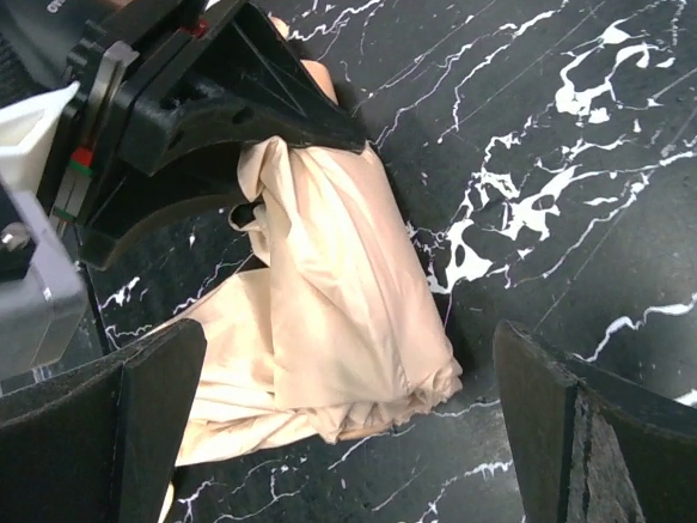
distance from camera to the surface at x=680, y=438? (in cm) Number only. 6.0
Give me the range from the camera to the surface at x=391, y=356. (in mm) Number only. 187
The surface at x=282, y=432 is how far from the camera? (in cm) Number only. 24.8
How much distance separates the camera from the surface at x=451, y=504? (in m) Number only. 0.226
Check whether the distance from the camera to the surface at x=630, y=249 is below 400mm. yes
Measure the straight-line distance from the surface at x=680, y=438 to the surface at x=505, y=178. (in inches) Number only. 7.1
